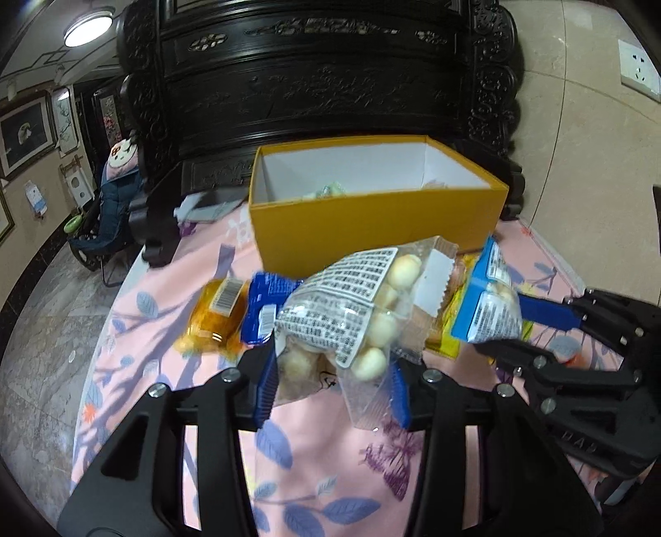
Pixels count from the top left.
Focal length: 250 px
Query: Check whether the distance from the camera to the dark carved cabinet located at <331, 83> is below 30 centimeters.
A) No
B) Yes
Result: A
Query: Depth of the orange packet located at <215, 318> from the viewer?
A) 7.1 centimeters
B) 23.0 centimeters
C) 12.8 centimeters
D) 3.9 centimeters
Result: B
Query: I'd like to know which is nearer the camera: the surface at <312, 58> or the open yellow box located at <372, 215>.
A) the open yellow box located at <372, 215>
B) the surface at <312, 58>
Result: A
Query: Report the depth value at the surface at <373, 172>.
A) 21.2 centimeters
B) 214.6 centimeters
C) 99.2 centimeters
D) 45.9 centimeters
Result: D
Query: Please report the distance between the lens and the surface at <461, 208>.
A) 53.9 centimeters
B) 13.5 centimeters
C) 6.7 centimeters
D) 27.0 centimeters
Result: D
